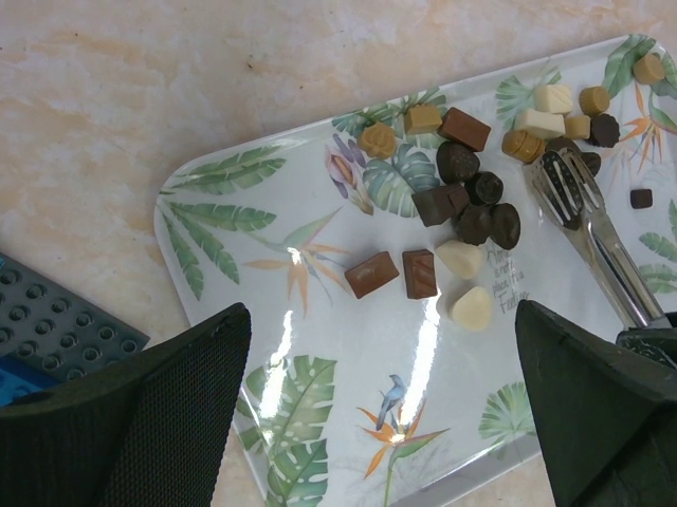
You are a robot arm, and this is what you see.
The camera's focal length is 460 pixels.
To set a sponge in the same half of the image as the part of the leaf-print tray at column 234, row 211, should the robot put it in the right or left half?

Left

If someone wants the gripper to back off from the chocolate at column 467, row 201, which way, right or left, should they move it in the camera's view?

Left

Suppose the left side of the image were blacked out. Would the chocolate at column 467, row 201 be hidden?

No

